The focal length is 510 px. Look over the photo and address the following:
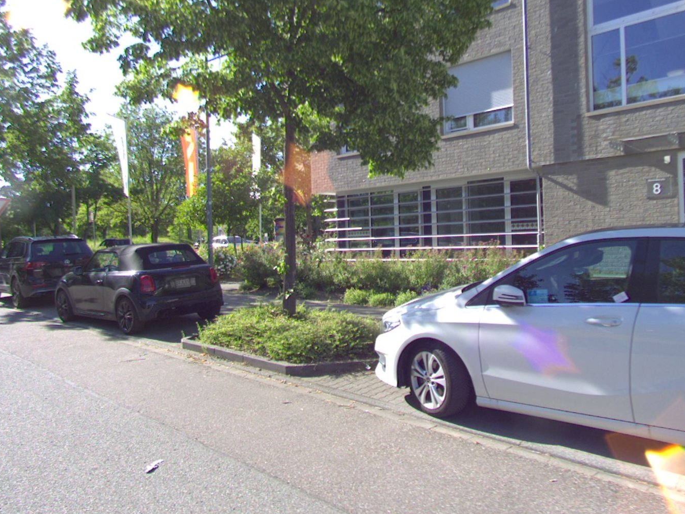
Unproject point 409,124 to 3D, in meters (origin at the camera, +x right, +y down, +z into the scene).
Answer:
(0.72, -1.37, 5.37)

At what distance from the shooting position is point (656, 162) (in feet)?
33.2

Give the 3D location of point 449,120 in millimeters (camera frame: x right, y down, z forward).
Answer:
(1216, -1504, 5738)

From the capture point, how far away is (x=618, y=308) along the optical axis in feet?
11.1

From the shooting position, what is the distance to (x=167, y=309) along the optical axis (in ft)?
27.7

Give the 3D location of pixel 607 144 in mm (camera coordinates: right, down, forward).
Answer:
(5636, -2322, 10652)

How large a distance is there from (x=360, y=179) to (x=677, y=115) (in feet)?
27.3

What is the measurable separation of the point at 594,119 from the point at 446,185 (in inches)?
168

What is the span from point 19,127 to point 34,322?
888 cm

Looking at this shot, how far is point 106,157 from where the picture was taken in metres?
43.3

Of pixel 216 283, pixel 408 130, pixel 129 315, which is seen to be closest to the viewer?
pixel 408 130

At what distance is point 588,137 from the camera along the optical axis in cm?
1094

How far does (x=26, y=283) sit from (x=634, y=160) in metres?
13.6

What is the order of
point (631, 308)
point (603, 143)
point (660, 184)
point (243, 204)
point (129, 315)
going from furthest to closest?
point (243, 204) > point (603, 143) > point (660, 184) > point (129, 315) > point (631, 308)

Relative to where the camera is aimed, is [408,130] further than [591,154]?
No

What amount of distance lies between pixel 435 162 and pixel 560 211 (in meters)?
6.69

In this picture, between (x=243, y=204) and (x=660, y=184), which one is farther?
(x=243, y=204)

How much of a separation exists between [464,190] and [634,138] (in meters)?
4.39

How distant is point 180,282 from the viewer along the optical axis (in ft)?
28.4

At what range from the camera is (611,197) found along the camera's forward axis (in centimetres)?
1074

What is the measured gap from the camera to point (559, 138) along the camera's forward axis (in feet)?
37.3

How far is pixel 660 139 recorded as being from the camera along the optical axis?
10.0m
